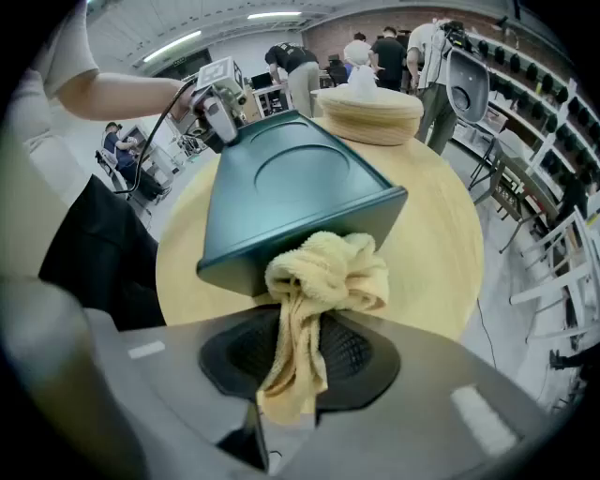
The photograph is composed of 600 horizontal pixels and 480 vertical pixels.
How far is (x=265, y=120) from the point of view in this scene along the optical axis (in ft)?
0.673

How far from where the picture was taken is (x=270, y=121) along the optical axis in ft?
0.675

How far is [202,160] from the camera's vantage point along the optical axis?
230.6 centimetres

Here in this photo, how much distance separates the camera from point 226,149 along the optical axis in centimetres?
19.0

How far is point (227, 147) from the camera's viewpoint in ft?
0.630
